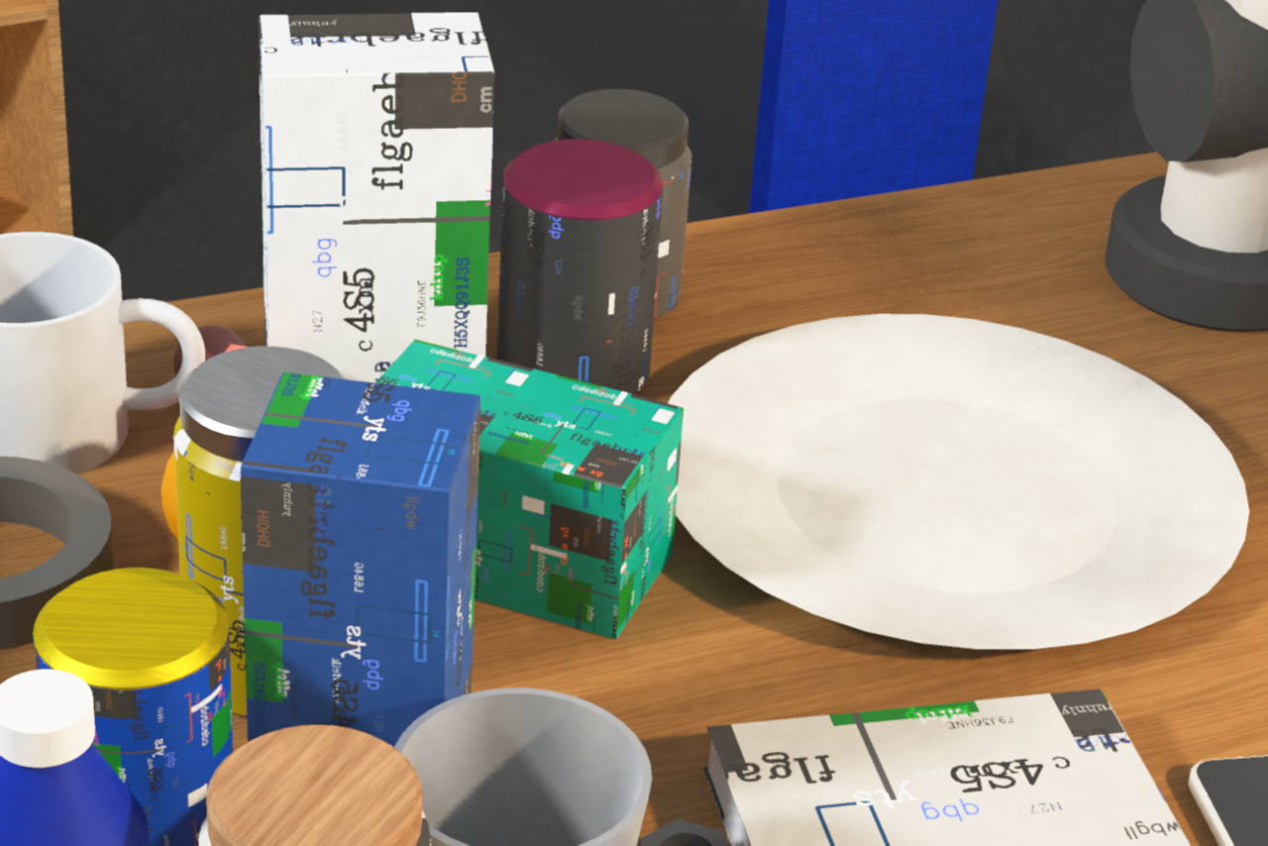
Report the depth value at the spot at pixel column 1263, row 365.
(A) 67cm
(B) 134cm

B

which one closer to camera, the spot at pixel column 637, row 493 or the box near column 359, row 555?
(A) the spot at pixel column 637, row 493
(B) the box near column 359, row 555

B

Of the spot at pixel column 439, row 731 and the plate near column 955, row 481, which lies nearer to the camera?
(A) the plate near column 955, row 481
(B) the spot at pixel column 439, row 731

B

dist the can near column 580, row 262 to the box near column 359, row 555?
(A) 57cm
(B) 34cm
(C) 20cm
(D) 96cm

B

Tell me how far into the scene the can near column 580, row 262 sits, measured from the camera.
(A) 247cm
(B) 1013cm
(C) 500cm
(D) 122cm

D

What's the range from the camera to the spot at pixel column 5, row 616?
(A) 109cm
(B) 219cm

A

